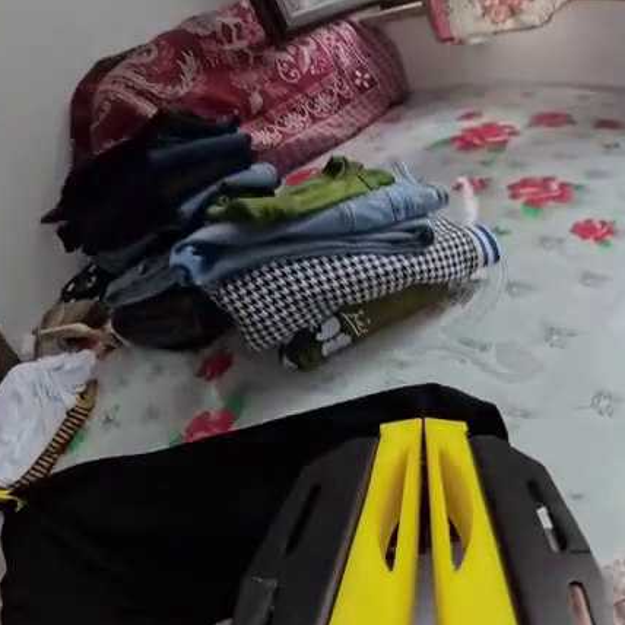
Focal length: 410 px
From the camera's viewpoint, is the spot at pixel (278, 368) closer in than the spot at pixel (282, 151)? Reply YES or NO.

YES.

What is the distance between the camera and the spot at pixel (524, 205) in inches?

25 in.

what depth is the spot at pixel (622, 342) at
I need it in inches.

15 in.

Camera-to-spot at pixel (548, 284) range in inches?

19 in.

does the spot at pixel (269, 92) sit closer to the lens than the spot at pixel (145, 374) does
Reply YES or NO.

NO.

